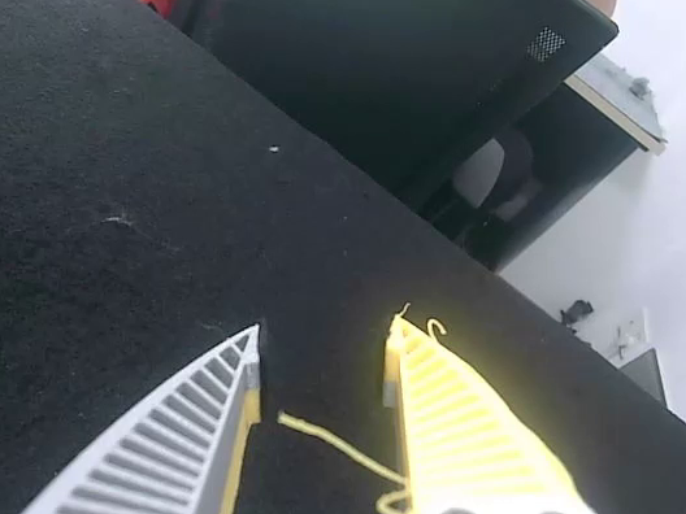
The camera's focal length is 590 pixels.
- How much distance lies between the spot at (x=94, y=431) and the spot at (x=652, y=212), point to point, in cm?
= 185.4
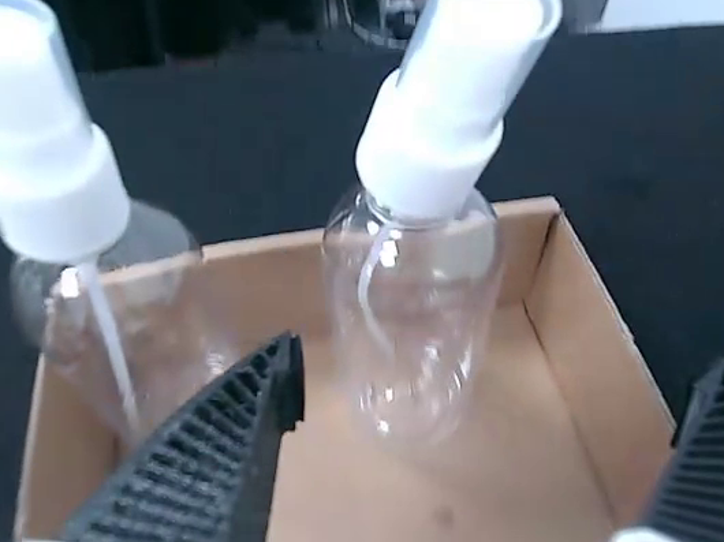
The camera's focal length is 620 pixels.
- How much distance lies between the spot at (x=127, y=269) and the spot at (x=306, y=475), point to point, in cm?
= 9.8
